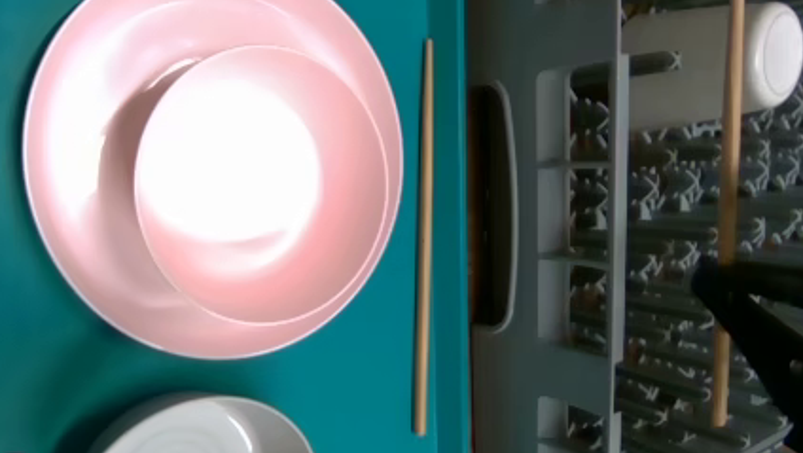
Q1. To get the pink plate at (x=194, y=4) more centred, should the arm rotate the camera a bit right?
A) yes B) no
A1. B)

Q2. If you had to point to where the pink plate at (x=194, y=4) is, would you point left or right of centre?
A) right B) left
A2. B)

